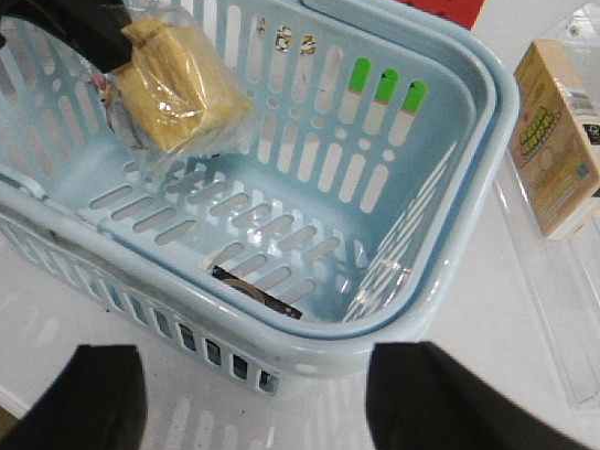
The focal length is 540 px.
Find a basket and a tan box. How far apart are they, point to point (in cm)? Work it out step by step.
Basket: at (343, 217), depth ≈ 45.2 cm
Tan box: at (554, 146), depth ≈ 44.7 cm
Difference in the image plane ≈ 17.9 cm
Depth difference = 45.2 - 44.7 = 0.5 cm
Total distance = √(difference in the image plane² + depth difference²) = √(17.9² + 0.5²) = 17.9 cm
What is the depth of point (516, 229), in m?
0.472
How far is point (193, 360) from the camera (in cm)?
39.2
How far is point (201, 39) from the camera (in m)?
0.320
